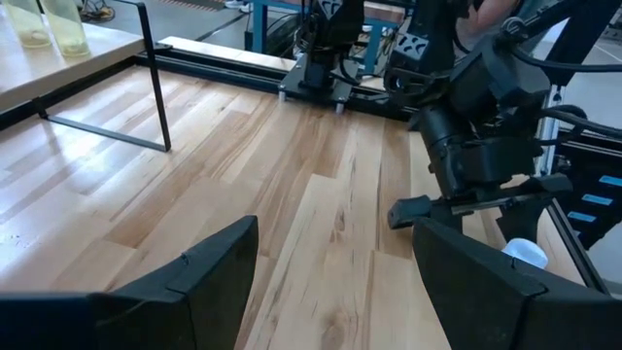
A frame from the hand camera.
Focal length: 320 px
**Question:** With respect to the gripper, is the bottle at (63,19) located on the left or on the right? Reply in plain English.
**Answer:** From the hand's current position, the bottle at (63,19) is to the left.

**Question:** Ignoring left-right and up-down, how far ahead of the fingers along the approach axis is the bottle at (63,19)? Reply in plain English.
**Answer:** Only counting the approach direction, the bottle at (63,19) is forward of the fingertip plane by 19.4 centimeters.

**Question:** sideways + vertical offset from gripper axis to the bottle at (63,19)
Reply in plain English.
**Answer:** In gripper coordinates, pointing the fingers straight at the bottle at (63,19) calls for a shift of 22.1 centimeters left and 9.1 centimeters up.

